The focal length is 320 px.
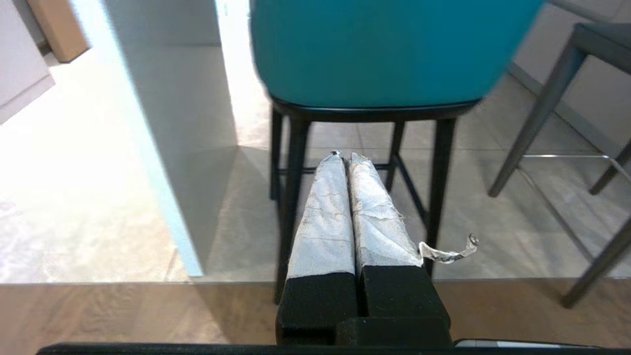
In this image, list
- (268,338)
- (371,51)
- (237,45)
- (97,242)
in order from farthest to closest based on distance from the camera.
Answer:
(237,45), (97,242), (268,338), (371,51)

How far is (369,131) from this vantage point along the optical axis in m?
1.441

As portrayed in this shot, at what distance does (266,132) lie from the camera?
4.567 ft

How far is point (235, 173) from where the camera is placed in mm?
1188

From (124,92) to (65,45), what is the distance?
189.9cm

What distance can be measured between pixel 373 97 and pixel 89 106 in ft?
5.211

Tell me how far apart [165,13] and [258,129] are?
807 millimetres

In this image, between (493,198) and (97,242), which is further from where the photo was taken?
(493,198)

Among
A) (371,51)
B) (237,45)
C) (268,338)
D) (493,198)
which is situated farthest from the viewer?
(237,45)

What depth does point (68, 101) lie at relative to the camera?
1.543 metres

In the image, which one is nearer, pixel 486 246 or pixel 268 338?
pixel 268 338

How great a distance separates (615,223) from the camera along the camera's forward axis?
106.8 cm

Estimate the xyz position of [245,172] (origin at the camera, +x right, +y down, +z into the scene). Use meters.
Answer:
(-0.263, -0.033, 1.190)

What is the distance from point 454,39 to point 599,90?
4.625 ft

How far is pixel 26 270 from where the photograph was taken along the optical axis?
86.4 centimetres

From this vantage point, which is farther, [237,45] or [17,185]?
[237,45]

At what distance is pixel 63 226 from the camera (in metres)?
0.978

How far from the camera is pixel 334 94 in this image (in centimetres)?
44.1

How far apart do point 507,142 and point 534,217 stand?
45.4cm

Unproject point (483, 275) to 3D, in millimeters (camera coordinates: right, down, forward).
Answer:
(474, 267, 900)

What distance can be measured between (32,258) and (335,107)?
3.231ft

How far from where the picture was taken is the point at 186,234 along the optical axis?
29.52 inches

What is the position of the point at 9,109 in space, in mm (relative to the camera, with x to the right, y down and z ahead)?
(-1355, -319, 1402)
